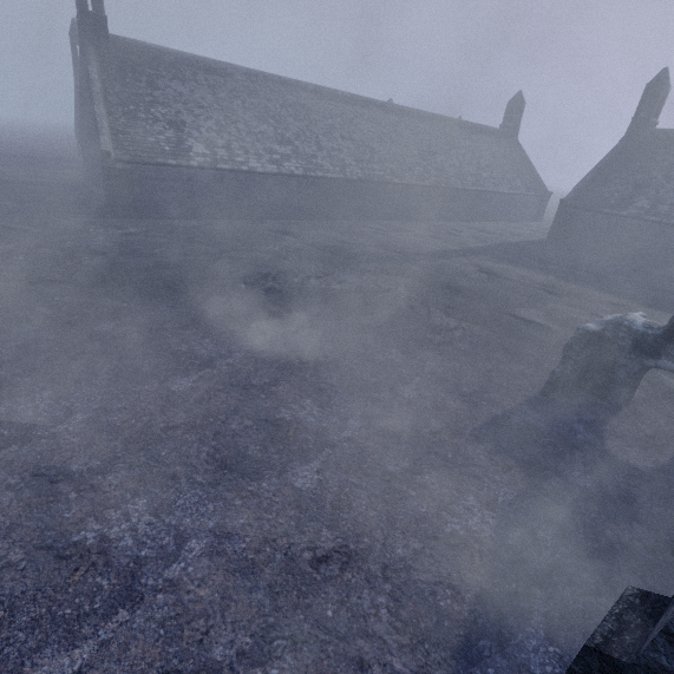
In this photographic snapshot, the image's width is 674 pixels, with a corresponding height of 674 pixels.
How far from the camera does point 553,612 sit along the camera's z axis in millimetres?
4474

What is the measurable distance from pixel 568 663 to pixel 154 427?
245 inches

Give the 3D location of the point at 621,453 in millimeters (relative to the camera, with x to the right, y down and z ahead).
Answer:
(5387, 2210, 7264)

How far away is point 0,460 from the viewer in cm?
535

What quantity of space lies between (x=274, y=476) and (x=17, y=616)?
9.99 feet

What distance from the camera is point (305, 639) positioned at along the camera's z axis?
391cm

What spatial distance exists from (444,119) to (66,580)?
44.1m

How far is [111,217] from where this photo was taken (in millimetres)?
19738

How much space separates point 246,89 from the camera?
2546cm

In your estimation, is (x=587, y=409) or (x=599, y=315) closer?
(x=587, y=409)

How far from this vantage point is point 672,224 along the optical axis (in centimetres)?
2515

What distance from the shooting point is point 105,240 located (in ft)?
52.0

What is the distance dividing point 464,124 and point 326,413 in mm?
42559

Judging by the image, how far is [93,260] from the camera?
13.4 meters

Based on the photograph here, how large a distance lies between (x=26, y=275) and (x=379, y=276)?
39.9 feet

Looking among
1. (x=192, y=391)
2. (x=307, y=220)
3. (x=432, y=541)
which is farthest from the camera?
(x=307, y=220)

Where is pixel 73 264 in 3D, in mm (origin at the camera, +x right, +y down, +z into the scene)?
(-8991, -2464, 12745)

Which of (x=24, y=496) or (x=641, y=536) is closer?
(x=24, y=496)

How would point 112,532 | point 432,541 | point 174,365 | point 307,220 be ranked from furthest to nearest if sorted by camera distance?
1. point 307,220
2. point 174,365
3. point 432,541
4. point 112,532

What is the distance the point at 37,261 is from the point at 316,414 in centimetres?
1189

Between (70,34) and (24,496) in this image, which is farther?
(70,34)

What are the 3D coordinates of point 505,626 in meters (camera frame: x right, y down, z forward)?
(1.87, 3.20, 4.27)

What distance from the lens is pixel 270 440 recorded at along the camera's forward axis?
6.39m
